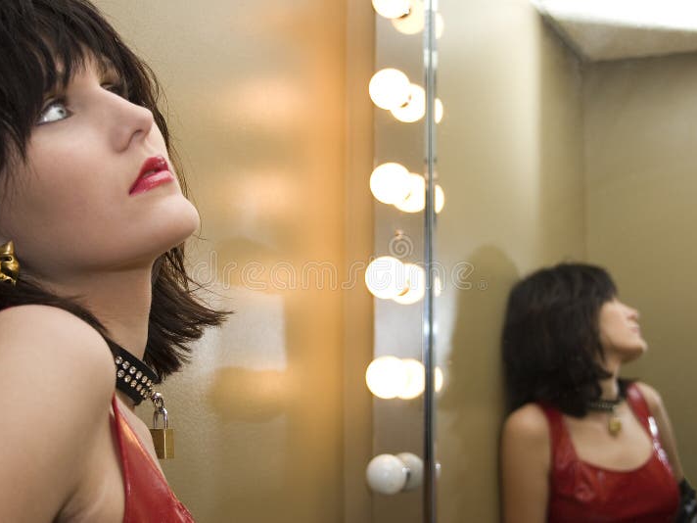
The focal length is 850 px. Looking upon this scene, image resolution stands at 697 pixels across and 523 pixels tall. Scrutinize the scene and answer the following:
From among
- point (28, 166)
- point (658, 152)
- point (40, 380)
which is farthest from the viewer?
point (658, 152)

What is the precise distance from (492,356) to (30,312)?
103 cm

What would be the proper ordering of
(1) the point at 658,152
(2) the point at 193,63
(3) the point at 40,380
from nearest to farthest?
(3) the point at 40,380
(2) the point at 193,63
(1) the point at 658,152

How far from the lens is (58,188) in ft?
2.16

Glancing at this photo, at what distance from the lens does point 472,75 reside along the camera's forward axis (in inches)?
59.6

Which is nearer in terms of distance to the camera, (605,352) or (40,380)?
(40,380)

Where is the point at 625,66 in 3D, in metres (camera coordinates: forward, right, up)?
(1.40, 0.45, 0.32)

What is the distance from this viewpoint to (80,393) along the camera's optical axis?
55cm

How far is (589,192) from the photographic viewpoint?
4.67 ft

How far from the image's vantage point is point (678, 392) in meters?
1.38

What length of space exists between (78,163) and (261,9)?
730mm

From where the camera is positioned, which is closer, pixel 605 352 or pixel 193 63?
pixel 193 63

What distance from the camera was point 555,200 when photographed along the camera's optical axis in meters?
1.44

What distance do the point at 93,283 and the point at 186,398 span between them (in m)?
0.44

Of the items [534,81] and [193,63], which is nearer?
[193,63]

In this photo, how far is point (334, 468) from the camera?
4.88 feet

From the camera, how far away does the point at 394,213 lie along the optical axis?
150 cm

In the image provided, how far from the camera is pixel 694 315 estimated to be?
136 centimetres

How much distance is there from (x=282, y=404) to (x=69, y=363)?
2.65ft

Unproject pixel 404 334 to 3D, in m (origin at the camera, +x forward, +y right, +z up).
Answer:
(1.49, 0.10, -0.13)

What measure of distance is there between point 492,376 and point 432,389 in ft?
0.35

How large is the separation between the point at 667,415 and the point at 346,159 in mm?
704

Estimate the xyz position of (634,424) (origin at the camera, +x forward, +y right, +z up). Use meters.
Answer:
(1.41, 0.47, -0.27)
